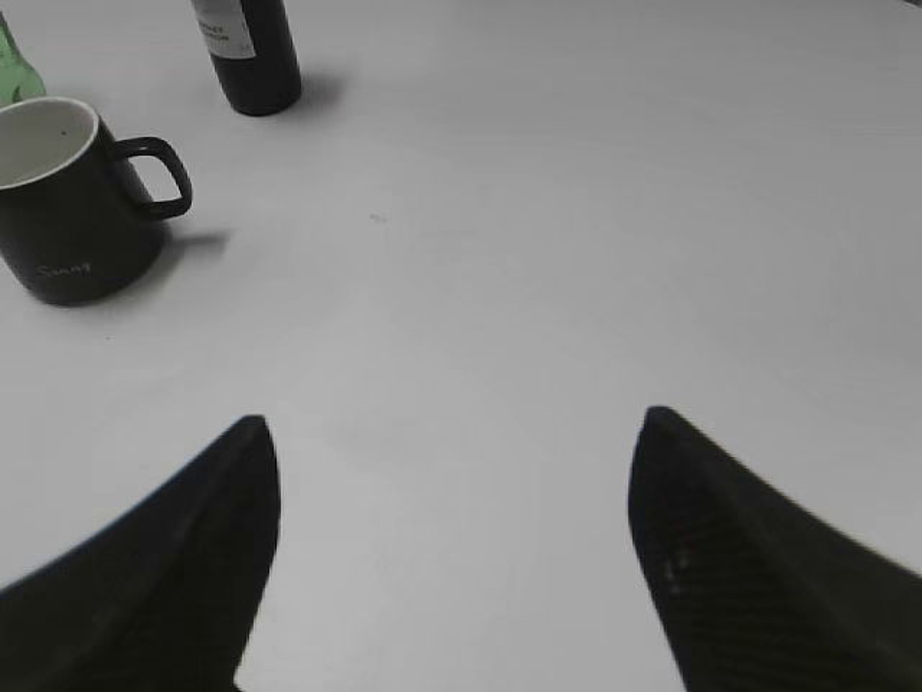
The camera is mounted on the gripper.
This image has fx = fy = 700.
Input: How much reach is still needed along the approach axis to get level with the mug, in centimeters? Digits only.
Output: 27.8
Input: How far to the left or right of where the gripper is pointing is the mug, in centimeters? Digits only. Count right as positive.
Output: -19.8
